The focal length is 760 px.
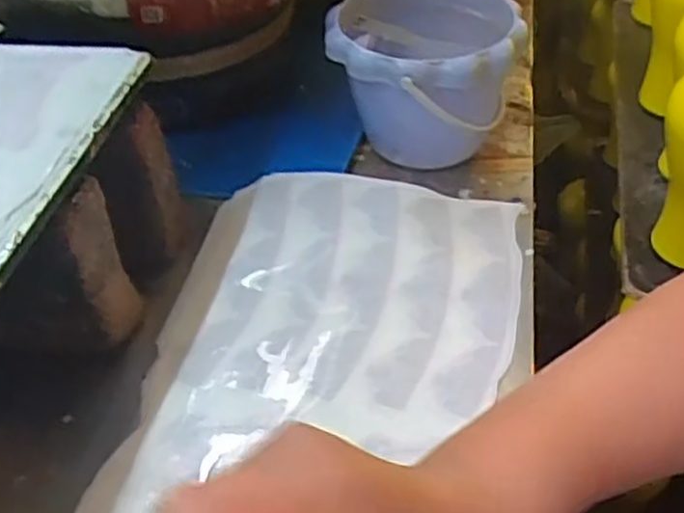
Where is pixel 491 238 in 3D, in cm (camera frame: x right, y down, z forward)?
(12.1, -1.4, 60.5)

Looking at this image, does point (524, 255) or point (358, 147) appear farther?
point (358, 147)

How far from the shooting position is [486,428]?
31.3 centimetres

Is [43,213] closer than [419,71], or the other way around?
[43,213]

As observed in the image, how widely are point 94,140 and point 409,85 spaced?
0.235 metres

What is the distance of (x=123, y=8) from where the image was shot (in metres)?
0.570

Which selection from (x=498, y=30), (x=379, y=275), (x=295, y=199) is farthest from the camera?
(x=498, y=30)

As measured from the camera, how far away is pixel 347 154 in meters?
0.710

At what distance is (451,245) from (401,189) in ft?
0.242

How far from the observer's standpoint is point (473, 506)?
0.867 feet

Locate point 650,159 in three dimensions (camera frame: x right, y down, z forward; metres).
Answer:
(0.342, -0.108, 0.815)

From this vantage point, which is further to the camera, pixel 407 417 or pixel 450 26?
pixel 450 26

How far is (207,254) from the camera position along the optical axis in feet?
1.993

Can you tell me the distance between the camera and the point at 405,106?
0.619 metres

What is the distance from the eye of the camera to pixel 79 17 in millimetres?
583

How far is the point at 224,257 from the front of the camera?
0.600m

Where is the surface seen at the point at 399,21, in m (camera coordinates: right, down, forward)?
(0.056, -0.217, 0.715)

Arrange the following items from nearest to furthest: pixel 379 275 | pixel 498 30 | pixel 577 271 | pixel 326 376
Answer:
pixel 326 376 → pixel 379 275 → pixel 498 30 → pixel 577 271

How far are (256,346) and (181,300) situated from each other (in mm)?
80

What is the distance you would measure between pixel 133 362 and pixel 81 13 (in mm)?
254

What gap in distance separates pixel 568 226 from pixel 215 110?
70.3 cm

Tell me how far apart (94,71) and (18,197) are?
12.8 centimetres

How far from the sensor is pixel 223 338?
1.753ft
